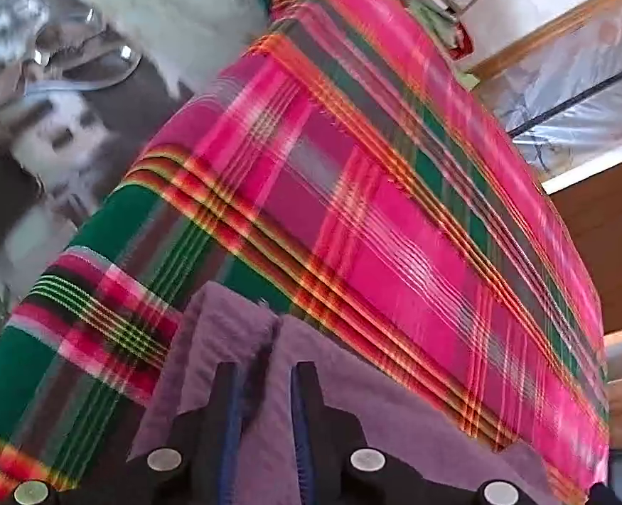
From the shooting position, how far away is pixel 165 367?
0.142m

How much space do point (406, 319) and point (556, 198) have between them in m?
1.950

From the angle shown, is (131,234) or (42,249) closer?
(131,234)

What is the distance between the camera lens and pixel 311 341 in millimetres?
172

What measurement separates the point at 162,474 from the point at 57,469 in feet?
0.249

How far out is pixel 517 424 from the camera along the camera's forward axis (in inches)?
12.69

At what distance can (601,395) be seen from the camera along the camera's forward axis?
565mm

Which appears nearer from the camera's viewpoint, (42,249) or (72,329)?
(72,329)

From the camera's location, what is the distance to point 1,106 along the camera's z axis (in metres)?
0.234

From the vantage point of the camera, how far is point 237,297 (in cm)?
16.0

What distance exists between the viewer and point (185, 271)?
6.62 inches

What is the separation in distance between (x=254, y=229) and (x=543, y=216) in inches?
20.12

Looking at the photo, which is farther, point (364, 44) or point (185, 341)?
point (364, 44)

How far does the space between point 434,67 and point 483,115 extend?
0.106 m

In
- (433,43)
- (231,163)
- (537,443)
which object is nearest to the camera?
(231,163)

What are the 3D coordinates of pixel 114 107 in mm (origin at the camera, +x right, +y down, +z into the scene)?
(-151, -115, 301)

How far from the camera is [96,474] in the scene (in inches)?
4.69

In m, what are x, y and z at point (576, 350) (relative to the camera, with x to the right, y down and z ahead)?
(0.367, 0.131, 0.506)

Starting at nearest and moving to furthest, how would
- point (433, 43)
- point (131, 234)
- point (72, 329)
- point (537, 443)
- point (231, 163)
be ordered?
point (72, 329), point (131, 234), point (231, 163), point (537, 443), point (433, 43)

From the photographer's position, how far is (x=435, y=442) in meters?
0.201

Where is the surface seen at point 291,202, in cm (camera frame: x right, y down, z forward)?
(-1.0, -2.6, 22.1)

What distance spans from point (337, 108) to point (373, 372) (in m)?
0.174

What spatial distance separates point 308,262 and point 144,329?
9.1 cm
